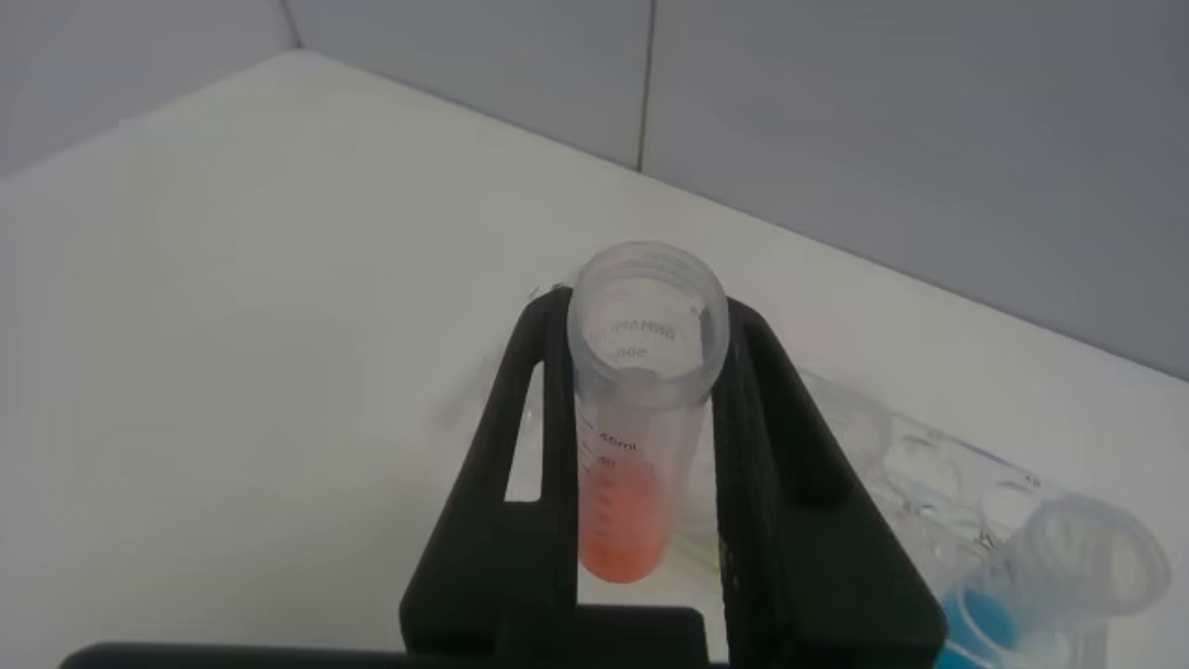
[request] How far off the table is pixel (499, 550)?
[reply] 21.0 cm.
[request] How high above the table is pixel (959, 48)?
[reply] 14.3 cm.
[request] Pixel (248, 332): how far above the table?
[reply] 0.0 cm.
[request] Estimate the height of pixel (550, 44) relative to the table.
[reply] 8.6 cm.
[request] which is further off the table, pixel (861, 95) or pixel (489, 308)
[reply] Pixel (861, 95).
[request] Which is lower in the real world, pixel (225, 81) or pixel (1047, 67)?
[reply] Pixel (225, 81).
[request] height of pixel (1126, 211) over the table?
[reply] 8.5 cm.
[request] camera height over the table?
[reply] 28.5 cm.
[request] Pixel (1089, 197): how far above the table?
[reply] 8.7 cm.
